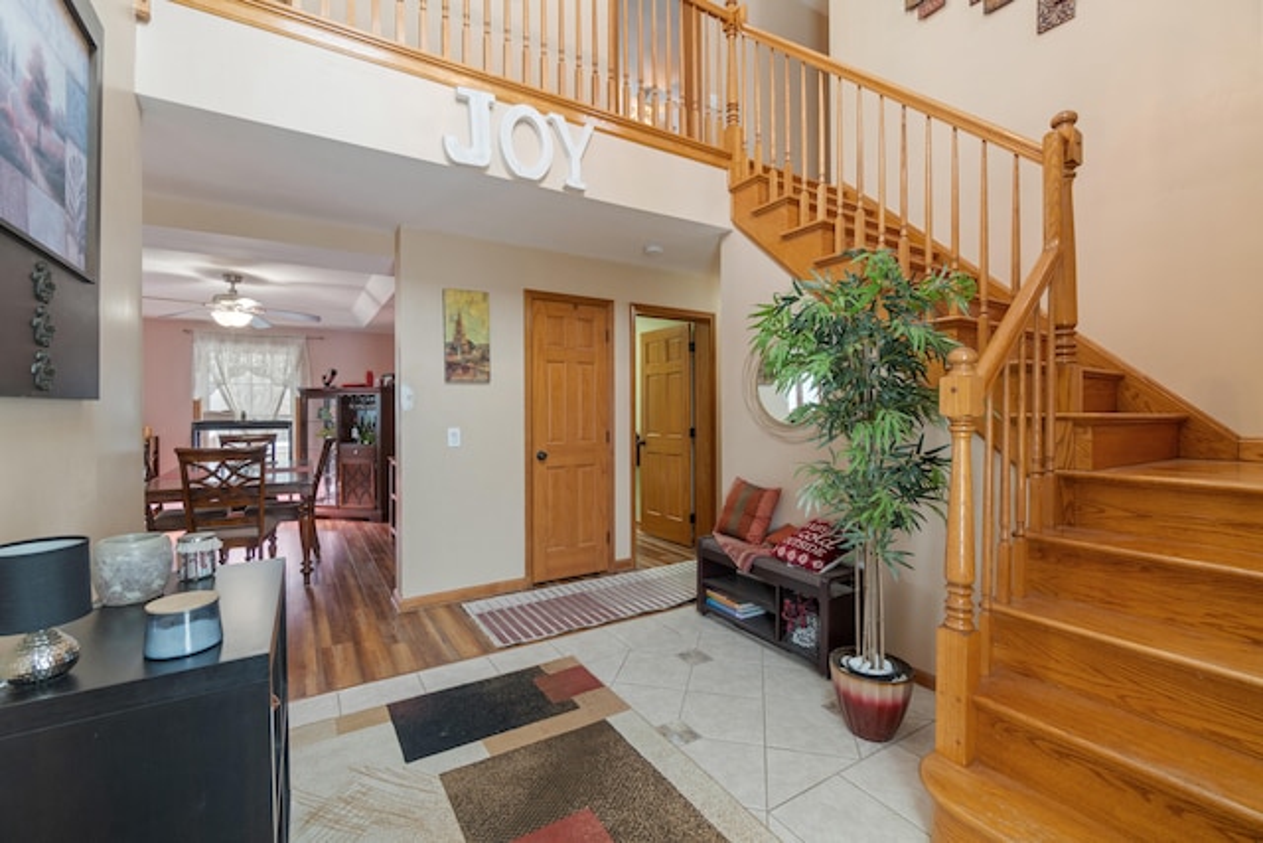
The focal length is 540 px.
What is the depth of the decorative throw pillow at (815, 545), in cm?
263.3
